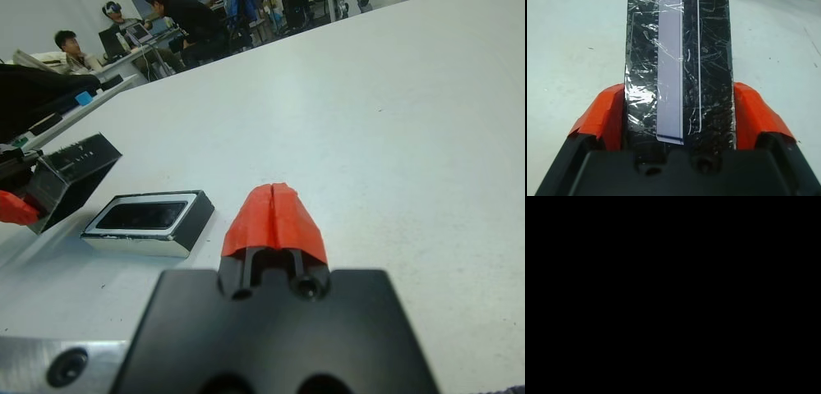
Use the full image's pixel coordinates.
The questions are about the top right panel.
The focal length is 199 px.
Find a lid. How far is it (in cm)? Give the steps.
Position in the image: (677, 39)
Edges: (625, 58), (731, 58)
Apparent span = 731 - 625 = 106 px
Physical span ≈ 6.0 cm
Depth = focal length * physical span / apparent span = 199 * 6.0 / 106 = 11.3 cm
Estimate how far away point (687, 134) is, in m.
0.10
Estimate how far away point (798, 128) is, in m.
0.17
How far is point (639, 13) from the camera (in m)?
0.12
